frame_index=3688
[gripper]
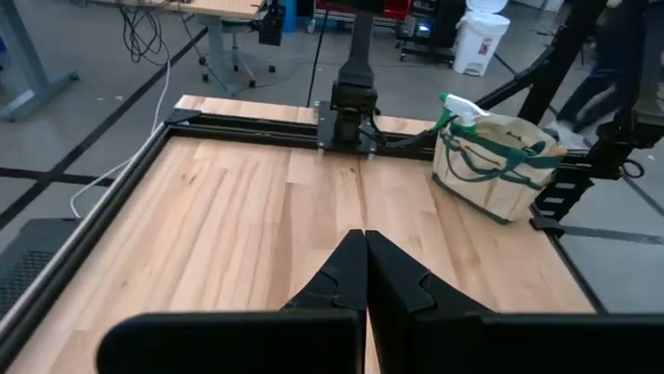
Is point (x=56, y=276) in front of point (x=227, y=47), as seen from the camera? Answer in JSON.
{"value": true}
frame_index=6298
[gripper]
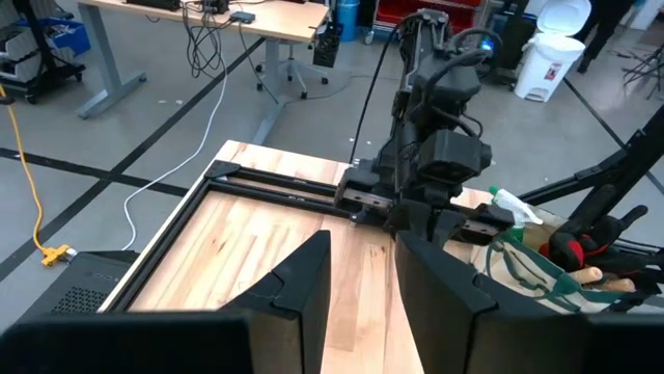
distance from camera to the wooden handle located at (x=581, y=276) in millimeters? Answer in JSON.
{"value_mm": 452}
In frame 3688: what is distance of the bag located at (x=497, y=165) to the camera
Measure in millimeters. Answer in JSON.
{"value_mm": 542}
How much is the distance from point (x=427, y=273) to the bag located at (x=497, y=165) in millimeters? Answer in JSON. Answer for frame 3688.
{"value_mm": 531}
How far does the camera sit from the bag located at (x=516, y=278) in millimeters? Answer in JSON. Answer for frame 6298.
{"value_mm": 527}
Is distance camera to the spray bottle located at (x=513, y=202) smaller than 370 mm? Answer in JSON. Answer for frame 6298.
{"value": false}
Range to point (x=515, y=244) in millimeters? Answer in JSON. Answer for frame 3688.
{"value_mm": 572}
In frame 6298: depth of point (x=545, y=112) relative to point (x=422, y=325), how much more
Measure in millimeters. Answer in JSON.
{"value_mm": 3220}
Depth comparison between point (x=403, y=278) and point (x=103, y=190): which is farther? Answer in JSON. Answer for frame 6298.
{"value": "point (x=103, y=190)"}
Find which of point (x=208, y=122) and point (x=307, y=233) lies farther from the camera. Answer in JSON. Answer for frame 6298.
{"value": "point (x=208, y=122)"}
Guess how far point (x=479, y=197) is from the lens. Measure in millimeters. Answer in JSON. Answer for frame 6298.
{"value_mm": 796}
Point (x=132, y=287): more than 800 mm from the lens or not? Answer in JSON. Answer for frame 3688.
{"value": false}
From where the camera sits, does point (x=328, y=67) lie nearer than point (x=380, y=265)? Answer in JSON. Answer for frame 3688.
{"value": false}
